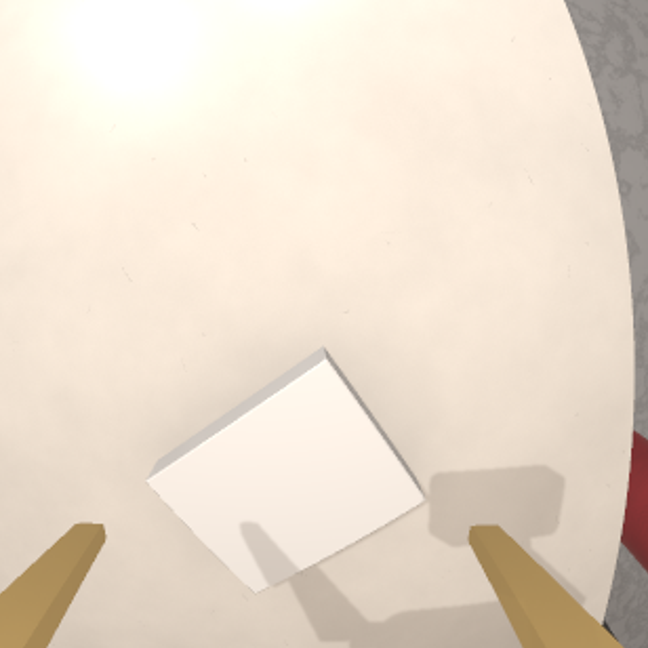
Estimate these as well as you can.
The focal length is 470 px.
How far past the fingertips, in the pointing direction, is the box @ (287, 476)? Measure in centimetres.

8.9 cm ahead.

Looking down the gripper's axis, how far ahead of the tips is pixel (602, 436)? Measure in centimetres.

11.0 cm more.

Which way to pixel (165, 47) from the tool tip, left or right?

I'm going with left.

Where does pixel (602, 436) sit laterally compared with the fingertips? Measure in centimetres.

It's 19.0 cm right.

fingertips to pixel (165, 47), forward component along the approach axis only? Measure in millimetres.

It's 106 mm.

